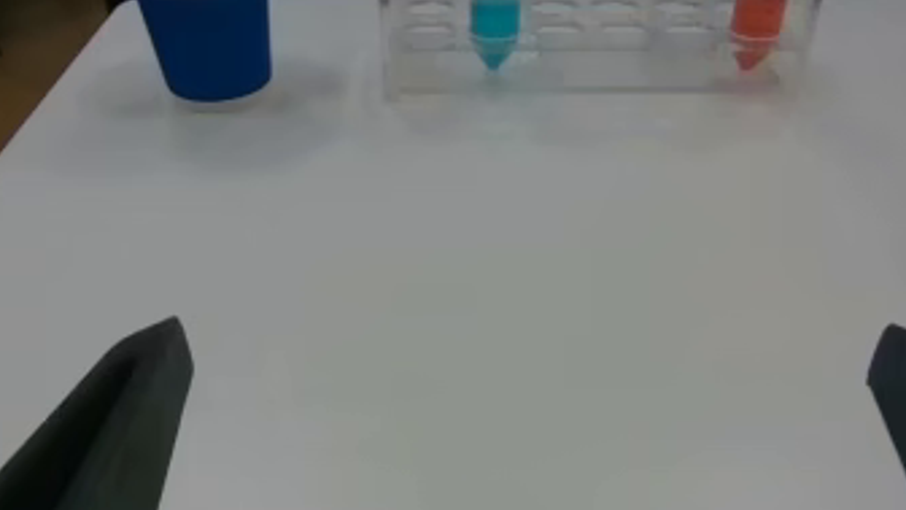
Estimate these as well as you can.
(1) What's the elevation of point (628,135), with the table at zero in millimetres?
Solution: Its height is 0 mm.
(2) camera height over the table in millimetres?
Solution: It's 228 mm up.
